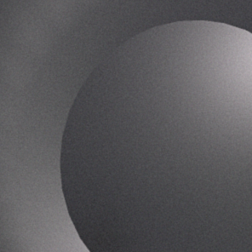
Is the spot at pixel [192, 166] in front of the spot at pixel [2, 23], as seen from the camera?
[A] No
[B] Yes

[A] No

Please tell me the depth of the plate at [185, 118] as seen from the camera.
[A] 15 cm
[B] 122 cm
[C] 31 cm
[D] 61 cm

[A] 15 cm

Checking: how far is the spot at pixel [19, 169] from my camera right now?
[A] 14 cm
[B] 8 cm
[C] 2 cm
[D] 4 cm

[A] 14 cm

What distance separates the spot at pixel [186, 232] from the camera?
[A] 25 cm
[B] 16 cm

[B] 16 cm

